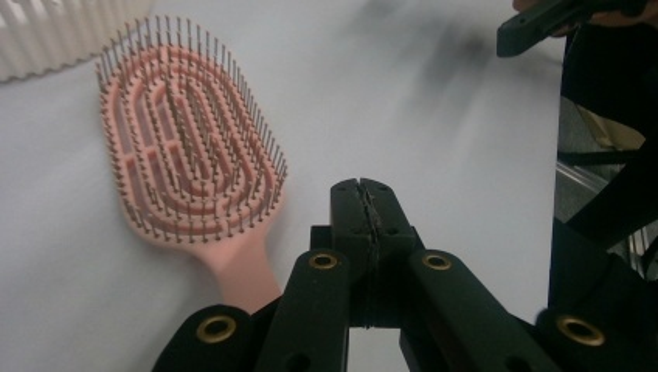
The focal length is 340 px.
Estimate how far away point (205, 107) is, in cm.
17.6
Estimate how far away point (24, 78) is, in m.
0.17
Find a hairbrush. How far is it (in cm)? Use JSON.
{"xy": [199, 168], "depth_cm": 15.8}
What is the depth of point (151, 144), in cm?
16.0
